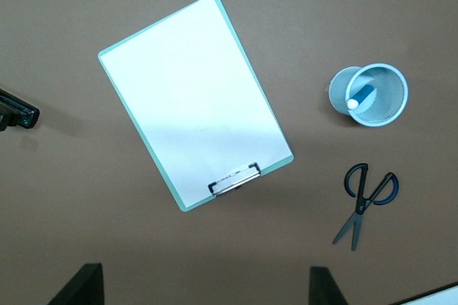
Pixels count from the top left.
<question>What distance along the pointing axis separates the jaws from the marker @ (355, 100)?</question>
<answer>Still 343 millimetres.</answer>
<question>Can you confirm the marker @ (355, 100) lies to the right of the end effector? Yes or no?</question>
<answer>yes</answer>
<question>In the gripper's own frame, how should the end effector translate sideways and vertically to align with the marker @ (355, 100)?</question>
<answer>The gripper should go 189 millimetres right and 87 millimetres up.</answer>
